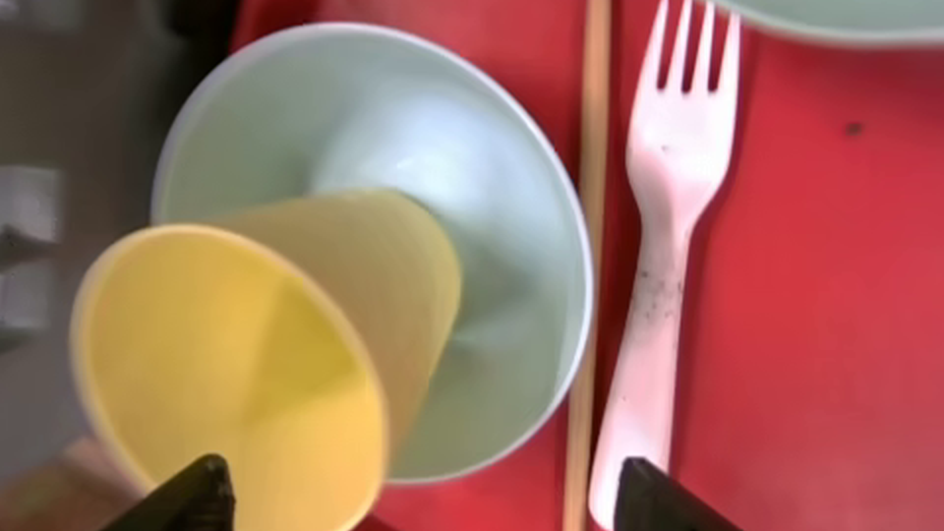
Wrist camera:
I need to center on the yellow cup. Shift left or right?
Left.
Estimate the camera's range to the yellow cup.
About 6.0 inches.
